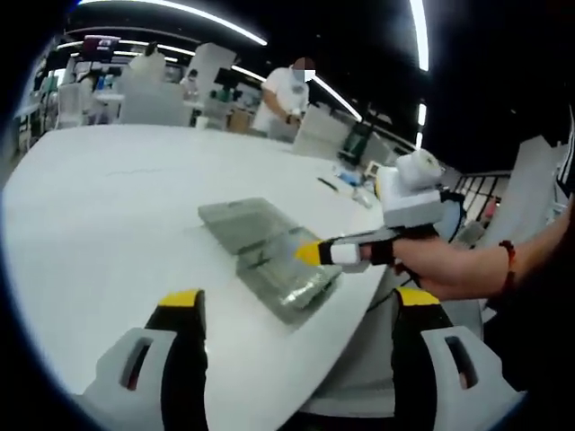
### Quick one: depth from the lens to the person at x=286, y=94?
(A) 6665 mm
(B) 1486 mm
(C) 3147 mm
B

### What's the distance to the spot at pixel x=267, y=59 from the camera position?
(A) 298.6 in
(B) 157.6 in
B

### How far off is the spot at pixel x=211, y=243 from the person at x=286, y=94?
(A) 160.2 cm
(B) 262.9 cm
A

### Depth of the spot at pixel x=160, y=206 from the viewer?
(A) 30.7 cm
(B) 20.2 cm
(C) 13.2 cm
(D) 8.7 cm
A

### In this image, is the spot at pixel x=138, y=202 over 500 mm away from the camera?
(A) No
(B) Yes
A

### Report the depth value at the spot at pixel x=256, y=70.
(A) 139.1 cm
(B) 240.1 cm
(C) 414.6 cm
C

